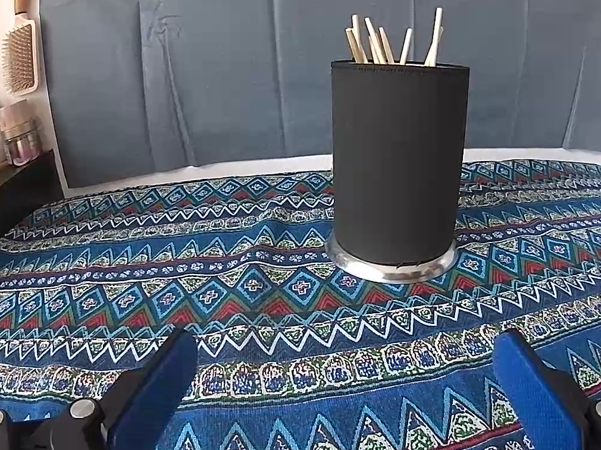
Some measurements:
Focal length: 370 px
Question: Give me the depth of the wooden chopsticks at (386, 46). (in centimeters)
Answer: 29

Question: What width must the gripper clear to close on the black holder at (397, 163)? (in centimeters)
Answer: 10

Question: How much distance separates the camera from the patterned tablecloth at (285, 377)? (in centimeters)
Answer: 20

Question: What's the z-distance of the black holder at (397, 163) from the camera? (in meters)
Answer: 0.25

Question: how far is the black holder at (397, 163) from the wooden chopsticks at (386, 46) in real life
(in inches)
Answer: 5

